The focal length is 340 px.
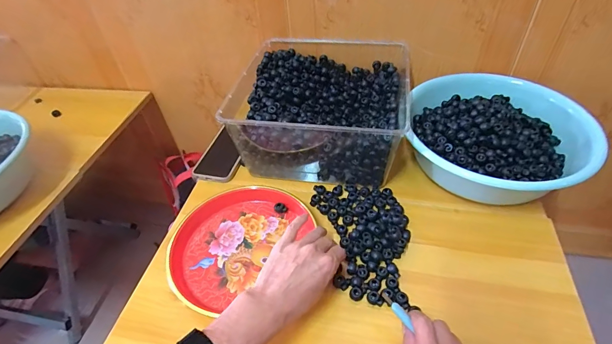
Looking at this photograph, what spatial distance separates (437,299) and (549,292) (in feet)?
0.451

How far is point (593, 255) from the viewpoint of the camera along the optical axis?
955 millimetres

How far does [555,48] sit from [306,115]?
44.4 centimetres

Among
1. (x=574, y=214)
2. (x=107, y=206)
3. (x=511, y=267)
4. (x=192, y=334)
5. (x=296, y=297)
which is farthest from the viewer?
(x=107, y=206)

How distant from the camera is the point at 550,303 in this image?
43.2 centimetres

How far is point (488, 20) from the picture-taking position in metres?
0.583

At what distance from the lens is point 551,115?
587 millimetres

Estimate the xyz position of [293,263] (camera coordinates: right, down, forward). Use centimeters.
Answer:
(-1.4, 10.7, 40.3)

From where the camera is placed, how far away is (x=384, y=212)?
54.0 centimetres

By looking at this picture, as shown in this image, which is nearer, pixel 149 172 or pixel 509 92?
pixel 509 92

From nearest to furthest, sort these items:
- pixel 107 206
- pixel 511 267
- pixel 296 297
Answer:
pixel 296 297
pixel 511 267
pixel 107 206

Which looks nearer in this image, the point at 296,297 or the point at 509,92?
the point at 296,297

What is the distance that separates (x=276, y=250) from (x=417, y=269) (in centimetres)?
20.8

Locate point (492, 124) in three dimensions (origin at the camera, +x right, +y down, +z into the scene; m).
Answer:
(0.293, -0.074, 0.537)

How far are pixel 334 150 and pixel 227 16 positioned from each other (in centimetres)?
36.7

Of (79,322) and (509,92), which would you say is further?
(79,322)

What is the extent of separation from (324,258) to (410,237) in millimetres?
176

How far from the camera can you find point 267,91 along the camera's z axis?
63.4 cm

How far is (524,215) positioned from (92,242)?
1112mm

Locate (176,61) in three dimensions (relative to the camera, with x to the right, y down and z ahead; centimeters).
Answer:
(-30.1, -25.8, 79.6)

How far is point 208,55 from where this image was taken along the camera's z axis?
2.489 ft

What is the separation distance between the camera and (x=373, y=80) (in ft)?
2.201

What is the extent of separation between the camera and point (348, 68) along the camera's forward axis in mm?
694
